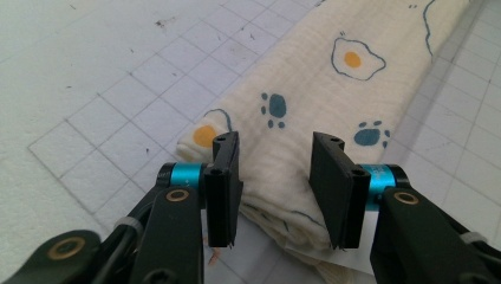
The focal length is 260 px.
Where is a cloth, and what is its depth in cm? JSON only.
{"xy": [332, 84], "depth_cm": 13.2}
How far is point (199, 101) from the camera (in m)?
0.137
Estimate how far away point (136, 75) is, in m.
0.142
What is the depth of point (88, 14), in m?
0.161
